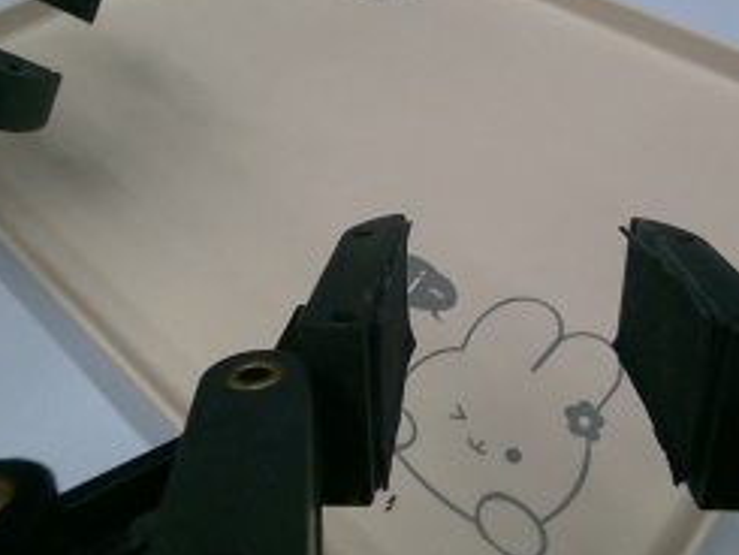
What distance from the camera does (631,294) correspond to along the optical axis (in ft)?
0.319

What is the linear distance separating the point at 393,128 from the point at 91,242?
122 millimetres

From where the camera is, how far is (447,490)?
181mm

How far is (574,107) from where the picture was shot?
0.270m

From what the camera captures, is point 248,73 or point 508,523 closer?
point 508,523

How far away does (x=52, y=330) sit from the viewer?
233mm

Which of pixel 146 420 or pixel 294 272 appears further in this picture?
pixel 294 272

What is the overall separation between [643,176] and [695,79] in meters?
0.070

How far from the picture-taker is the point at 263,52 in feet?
1.035

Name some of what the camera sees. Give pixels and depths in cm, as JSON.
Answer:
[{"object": "rabbit drawing", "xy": [502, 441], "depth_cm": 18.7}]

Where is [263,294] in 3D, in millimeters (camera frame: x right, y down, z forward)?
(-35, 5, 230)

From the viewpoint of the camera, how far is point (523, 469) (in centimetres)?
18.2

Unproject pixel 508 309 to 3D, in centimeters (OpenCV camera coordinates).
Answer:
(4.6, 1.0, 21.4)

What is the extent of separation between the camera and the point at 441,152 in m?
0.262

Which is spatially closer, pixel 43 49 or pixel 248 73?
pixel 248 73

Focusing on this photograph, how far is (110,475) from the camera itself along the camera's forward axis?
71 mm

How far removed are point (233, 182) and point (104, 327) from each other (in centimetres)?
7.2

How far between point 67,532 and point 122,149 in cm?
24.1
